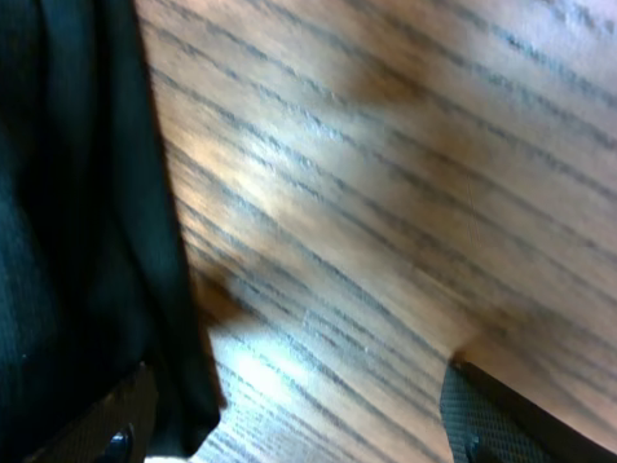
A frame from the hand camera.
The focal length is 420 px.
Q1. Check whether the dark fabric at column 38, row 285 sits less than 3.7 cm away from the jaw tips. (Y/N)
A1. N

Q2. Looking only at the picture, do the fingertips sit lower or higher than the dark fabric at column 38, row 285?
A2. lower

